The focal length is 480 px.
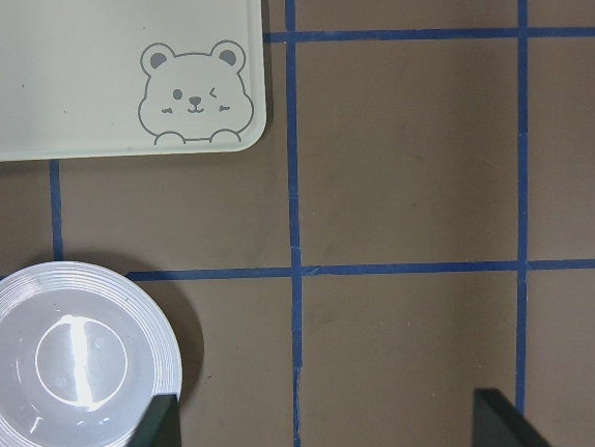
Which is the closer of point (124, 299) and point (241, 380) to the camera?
point (124, 299)

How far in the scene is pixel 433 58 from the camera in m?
0.496

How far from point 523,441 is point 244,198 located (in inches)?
15.96

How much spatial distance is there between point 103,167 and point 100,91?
0.076m

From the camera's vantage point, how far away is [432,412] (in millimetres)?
520

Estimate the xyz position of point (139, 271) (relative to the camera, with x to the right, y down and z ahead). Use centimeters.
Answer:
(-16.5, 5.0, 50.0)

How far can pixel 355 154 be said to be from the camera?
0.499 meters

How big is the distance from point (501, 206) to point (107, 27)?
0.441m

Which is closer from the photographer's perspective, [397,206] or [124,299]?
[124,299]

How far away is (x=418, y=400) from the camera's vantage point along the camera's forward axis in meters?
0.519

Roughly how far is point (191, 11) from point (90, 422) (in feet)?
1.429

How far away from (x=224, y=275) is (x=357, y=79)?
0.244 m

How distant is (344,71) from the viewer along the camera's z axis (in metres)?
0.493

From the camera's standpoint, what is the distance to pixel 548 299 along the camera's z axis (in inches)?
20.33

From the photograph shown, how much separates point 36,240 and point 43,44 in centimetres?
19.8

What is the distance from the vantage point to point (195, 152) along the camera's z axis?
0.492 metres

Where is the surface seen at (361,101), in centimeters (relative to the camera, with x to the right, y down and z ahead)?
(6.5, -12.5, 49.6)

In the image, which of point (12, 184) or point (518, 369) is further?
point (518, 369)

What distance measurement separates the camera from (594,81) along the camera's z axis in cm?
50.2

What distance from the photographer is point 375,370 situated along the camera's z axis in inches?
20.28

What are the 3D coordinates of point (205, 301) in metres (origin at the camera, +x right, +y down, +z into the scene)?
(-0.096, 0.082, 0.504)
